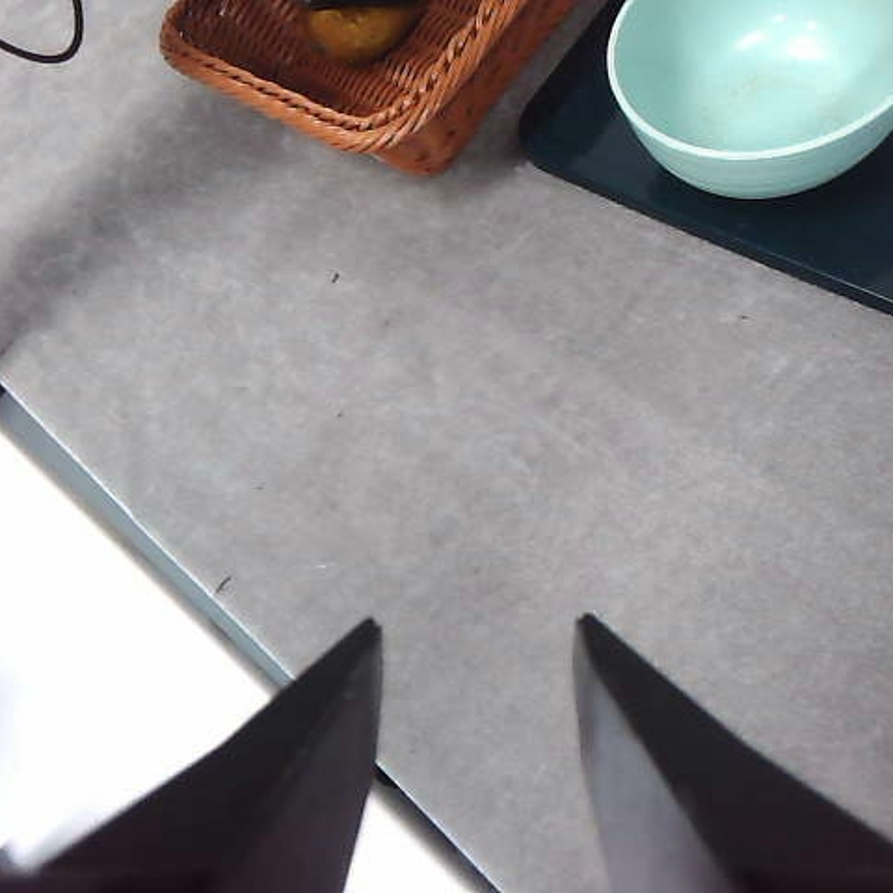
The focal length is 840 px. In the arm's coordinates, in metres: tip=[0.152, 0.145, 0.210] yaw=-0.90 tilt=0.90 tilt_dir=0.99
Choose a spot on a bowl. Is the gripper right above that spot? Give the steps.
Bowl: at (774, 86)
Going straight down, the gripper lands at: (683, 773)
Gap right in the picture ≈ 0.072 m
Gap up in the picture ≈ 0.282 m
Picture right, in the arm's axes = (cos(yaw), sin(yaw)) = (cos(-0.90), sin(-0.90)) = (0.622, -0.783)
Picture up, in the arm's axes = (-sin(yaw), cos(yaw)) = (0.783, 0.622)
Move = gap right * picture right + gap up * picture up = 0.072 * (0.622, -0.783) + 0.282 * (0.783, 0.622) = (0.266, 0.119) m
Target = tip + move = (0.152, 0.145) + (0.266, 0.119) = (0.418, 0.264) m
Distance to move = sqrt(0.266^2 + 0.119^2) = 0.291 m
Lined up (within 0.02 m)? 0.291 >= 0.02, so no
